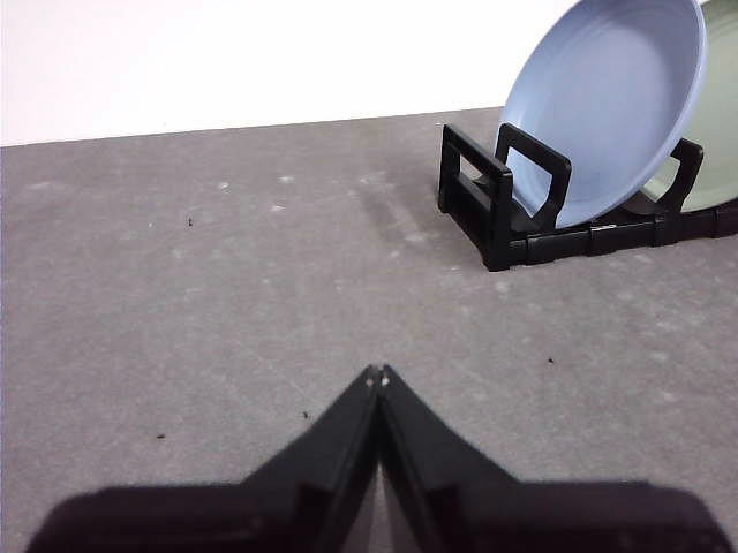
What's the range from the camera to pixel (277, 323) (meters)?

approx. 0.342 meters

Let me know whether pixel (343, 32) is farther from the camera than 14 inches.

yes

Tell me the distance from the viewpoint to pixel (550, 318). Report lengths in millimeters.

approx. 344 millimeters

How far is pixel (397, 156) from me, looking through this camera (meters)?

approx. 0.607 meters

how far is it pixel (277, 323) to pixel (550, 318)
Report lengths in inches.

approx. 7.1 inches

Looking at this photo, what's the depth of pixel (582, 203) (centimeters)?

approx. 39.7 centimeters

